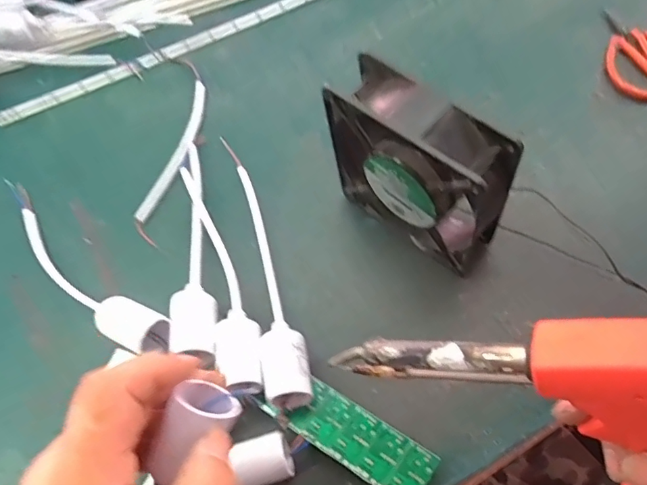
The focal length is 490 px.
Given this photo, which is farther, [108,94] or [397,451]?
[108,94]

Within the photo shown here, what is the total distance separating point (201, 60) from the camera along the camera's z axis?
1.674 ft

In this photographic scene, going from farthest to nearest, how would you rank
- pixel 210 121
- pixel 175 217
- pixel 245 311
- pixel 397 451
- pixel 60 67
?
pixel 60 67 → pixel 210 121 → pixel 175 217 → pixel 245 311 → pixel 397 451

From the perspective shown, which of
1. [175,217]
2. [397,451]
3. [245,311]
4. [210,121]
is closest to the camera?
[397,451]

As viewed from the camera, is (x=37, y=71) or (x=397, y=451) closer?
(x=397, y=451)

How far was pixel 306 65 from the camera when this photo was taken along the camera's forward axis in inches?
19.33

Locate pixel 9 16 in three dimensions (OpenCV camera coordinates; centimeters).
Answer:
(-27.5, -19.6, 51.2)

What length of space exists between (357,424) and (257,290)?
0.375ft

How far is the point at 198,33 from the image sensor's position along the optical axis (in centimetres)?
52.2

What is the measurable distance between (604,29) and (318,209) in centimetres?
33.0

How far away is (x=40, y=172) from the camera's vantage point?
45.6 cm

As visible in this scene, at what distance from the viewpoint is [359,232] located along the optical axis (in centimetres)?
39.1

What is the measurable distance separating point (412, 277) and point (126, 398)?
0.747ft

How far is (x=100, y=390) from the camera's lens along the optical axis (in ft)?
0.625

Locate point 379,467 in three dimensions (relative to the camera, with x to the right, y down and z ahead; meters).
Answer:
(0.035, 0.139, 0.286)

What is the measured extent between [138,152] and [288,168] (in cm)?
13.1

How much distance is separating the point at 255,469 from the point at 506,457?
0.159 metres

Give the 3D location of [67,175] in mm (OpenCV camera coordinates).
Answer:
(-208, -51, 452)

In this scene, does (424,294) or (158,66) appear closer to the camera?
(424,294)

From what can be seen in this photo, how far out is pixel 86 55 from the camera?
0.507 meters

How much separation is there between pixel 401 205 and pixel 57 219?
27.6 cm

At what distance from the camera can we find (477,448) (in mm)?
295

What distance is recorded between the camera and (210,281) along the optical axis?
35.3cm
